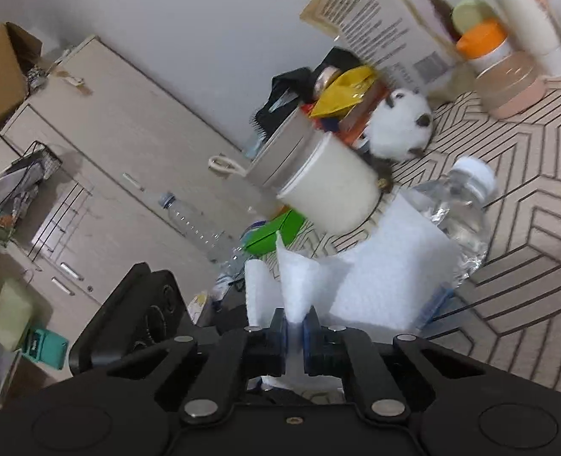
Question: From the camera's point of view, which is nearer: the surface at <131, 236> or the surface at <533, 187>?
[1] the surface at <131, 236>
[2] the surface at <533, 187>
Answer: 2

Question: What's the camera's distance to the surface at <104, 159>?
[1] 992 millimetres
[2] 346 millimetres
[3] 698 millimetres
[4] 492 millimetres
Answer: 1

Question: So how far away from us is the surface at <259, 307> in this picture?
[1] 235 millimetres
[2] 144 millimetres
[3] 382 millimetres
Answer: 2

